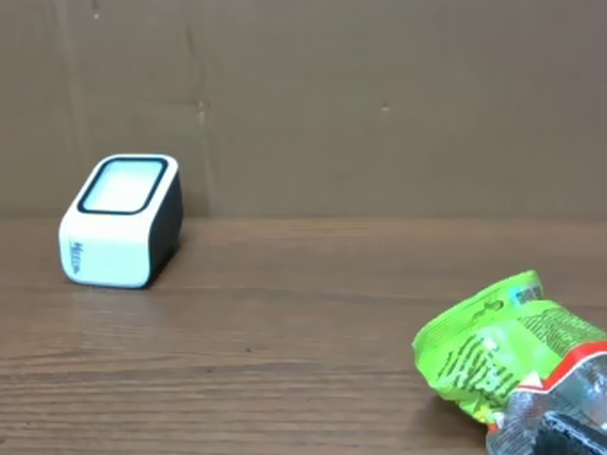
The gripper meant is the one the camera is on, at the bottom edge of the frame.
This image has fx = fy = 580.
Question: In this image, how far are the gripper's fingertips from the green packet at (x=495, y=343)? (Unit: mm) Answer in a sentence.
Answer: Right now, the green packet at (x=495, y=343) is 287 millimetres from the gripper tips.

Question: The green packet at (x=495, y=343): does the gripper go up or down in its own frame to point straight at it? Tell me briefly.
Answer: Go down.

